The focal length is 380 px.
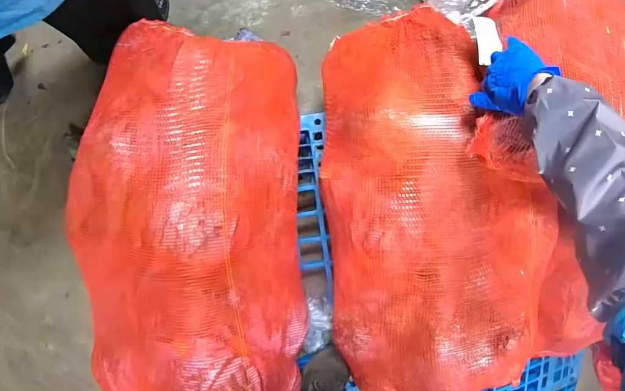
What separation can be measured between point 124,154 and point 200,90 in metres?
0.144

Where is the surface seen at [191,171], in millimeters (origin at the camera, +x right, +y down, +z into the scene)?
(-164, -31, 495)

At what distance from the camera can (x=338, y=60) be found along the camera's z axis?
647mm

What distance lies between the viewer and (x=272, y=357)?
59.4 cm

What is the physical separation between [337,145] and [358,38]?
21.7cm

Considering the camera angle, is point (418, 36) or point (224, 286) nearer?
point (224, 286)

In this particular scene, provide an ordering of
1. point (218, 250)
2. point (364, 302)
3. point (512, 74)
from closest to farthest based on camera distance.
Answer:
point (512, 74), point (218, 250), point (364, 302)

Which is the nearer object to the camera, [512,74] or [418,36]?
[512,74]

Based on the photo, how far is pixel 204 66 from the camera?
1.703 feet

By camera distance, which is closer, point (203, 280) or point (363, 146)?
point (203, 280)

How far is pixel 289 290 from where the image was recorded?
623 millimetres

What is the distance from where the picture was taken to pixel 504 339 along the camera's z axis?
53.0 cm

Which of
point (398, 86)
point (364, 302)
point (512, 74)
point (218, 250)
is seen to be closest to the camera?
point (512, 74)

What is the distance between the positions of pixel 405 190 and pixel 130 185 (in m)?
0.406

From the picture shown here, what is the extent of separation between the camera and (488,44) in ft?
1.579

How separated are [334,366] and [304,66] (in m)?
0.693

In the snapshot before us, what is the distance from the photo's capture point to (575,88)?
27.0 centimetres

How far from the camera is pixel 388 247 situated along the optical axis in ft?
1.867

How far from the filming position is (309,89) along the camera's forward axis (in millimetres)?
891

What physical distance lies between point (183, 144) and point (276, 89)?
21.2cm

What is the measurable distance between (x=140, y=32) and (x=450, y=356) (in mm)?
769

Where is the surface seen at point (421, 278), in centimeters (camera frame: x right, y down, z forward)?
(17.0, 13.2, 56.6)

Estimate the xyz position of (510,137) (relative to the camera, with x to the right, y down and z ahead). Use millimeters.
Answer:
(250, -70, 424)
